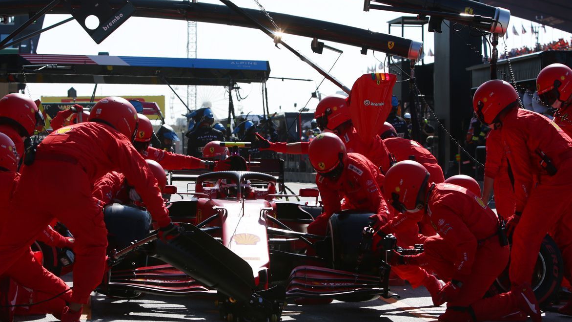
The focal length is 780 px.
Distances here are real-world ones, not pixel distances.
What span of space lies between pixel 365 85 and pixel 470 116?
43.1 feet

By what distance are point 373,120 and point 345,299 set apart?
10.7ft

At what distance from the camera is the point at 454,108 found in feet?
72.9

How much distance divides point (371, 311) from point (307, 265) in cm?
70

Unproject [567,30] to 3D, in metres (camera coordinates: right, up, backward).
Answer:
(11.98, 5.57, -33.98)

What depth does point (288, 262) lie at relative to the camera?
706 centimetres

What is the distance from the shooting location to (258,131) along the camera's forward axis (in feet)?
63.9

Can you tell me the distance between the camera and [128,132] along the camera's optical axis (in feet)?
19.1

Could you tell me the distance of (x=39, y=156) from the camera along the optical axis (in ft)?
17.0

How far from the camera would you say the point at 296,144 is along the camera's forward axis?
10.1 meters

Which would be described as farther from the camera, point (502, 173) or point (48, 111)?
point (48, 111)

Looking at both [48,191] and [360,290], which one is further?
[360,290]

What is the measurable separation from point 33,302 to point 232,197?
323 cm

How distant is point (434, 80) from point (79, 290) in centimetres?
1918

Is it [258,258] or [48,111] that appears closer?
[258,258]

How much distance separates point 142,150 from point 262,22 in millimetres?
2110

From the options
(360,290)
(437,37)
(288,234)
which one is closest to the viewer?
(360,290)

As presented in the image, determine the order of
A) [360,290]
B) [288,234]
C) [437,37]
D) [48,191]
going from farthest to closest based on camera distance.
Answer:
[437,37]
[288,234]
[360,290]
[48,191]

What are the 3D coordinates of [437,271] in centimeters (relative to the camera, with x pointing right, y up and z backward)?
(119, -87, -624)

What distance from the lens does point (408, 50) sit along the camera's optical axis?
9.75m

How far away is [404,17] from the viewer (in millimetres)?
18296

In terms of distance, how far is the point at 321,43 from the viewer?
9701mm

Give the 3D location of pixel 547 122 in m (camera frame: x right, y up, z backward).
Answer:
(2.09, 0.31, -6.37)
